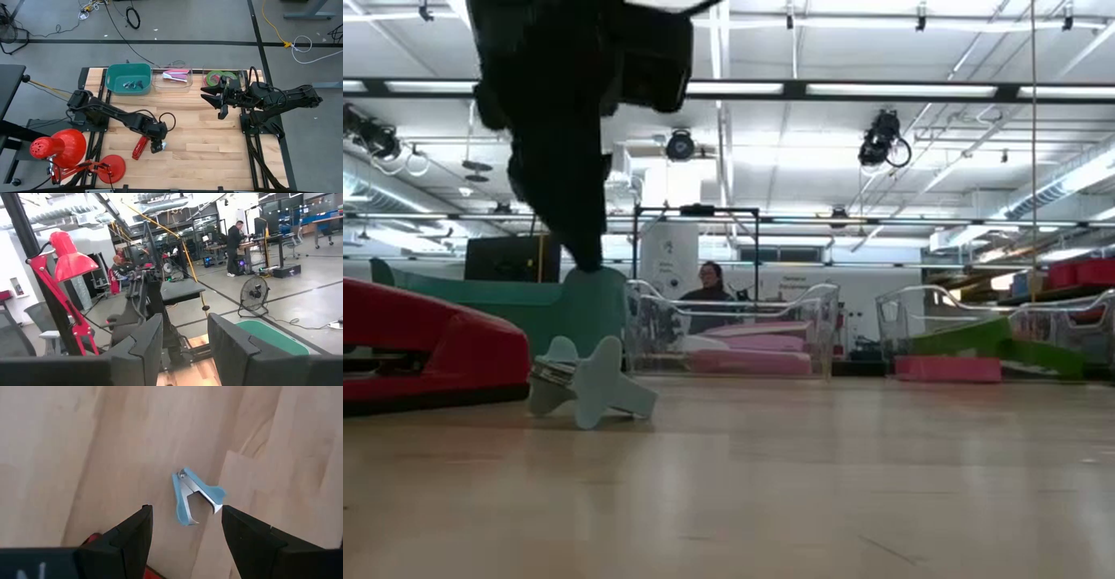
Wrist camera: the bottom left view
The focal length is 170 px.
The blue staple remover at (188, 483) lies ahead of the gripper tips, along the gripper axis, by 67 millimetres.
